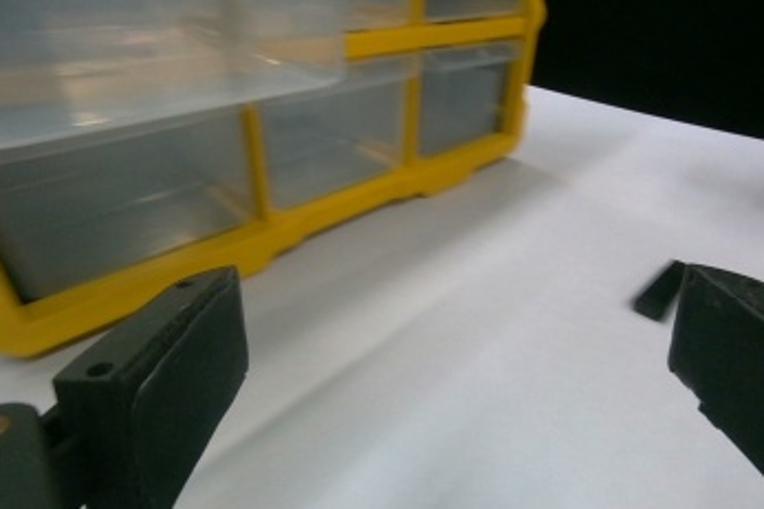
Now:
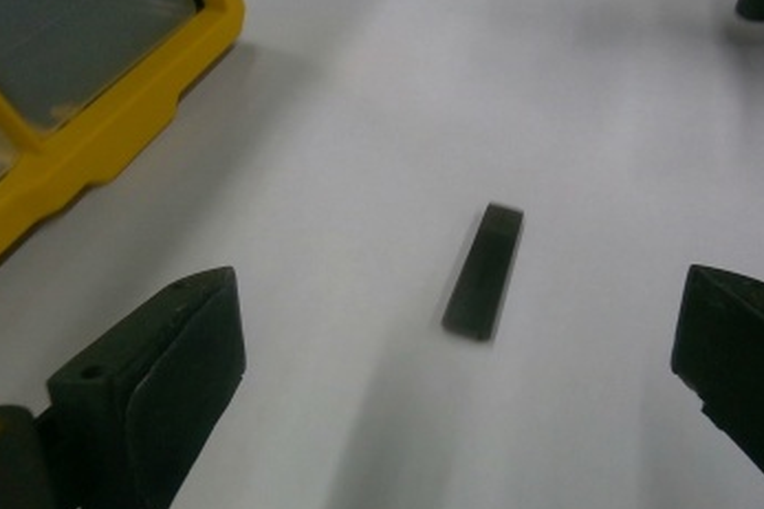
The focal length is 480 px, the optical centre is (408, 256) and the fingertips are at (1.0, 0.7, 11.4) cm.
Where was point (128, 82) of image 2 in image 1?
[455, 152]
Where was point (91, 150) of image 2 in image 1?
[431, 176]
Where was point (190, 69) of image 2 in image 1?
[483, 158]
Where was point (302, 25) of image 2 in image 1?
[550, 158]
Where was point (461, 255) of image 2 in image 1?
[650, 280]
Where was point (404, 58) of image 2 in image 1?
[619, 186]
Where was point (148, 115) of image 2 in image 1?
[457, 172]
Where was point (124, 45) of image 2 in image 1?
[458, 135]
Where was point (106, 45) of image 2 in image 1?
[452, 132]
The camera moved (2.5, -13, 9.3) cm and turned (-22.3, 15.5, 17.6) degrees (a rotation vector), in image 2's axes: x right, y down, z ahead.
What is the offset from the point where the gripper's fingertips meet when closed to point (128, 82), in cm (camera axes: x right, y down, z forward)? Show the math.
Match in image 1: (455, 152)
Lens distortion: small
Without the rotation = (455, 152) rotated by (22.3, -15.5, -17.6) degrees = (246, -67)
Shift in y = -67 - 82 = -149 px
Pixels from centre = -67 - 256 = -323 px
Depth = (focal length * move down - pixels from centre * move ahead) / shift = (480 * (-13) - (-323) * 9.3) / (-149) = (-6240 - (-3003.9)) / (-149) = -3236.1 / (-149) = 21.7 cm
Right of the camera = (x - centre x) * depth / focal length = (128 - 408) * 21.7 / 480 = -12.7 cm
Down from the camera = (y - centre y) * depth / focal length = (82 - 256) * 21.7 / 480 = -7.9 cm
From the fingertips = (right, down, depth) - fingertips = (-12.7, -7.9, 21.7) - (1.0, 0.7, 11.4) = (-13.7, -8.6, 10.3) cm
Between the fingers? no
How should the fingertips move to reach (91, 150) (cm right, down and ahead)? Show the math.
Match in image 1: (431, 176)
Lens distortion: small
Without the rotation = (431, 176) rotated by (22.3, -15.5, -17.6) degrees = (229, -28)
Shift in y = -28 - 150 = -178 px
Pixels from centre = -28 - 256 = -284 px
Depth = (focal length * move down - pixels from centre * move ahead) / shift = (480 * (-13) - (-284) * 9.3) / (-178) = (-6240 - (-2641.2)) / (-178) = -3598.8 / (-178) = 20.2 cm
Right of the camera ~ -13.5 cm
Down from the camera ~ -4.5 cm
From the fingertips = (right, down, depth) - fingertips = (-13.5, -4.5, 20.2) - (1.0, 0.7, 11.4) = (-14.5, -5.2, 8.8) cm
Between the fingers? no
